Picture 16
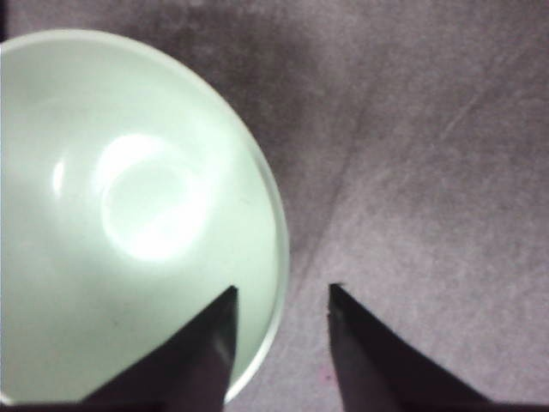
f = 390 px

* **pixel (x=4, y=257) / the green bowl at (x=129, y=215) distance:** 2.1 in
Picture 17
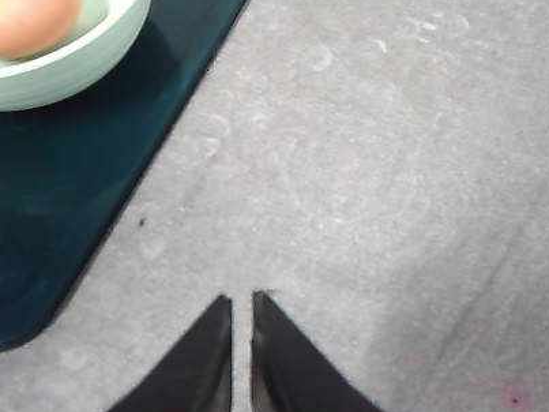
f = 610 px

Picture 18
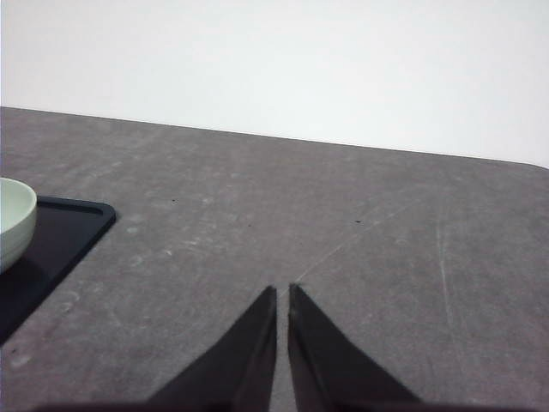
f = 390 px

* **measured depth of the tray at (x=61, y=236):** 15.0 in
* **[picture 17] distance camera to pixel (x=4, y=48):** 9.9 in
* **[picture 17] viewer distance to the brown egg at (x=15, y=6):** 10.0 in
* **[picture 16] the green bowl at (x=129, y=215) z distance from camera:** 7.2 in
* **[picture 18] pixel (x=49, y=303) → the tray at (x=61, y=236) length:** 3.7 in
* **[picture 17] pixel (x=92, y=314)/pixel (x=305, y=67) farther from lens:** pixel (x=305, y=67)
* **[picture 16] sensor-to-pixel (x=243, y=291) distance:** 6.1 in
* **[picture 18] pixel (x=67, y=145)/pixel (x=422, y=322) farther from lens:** pixel (x=67, y=145)
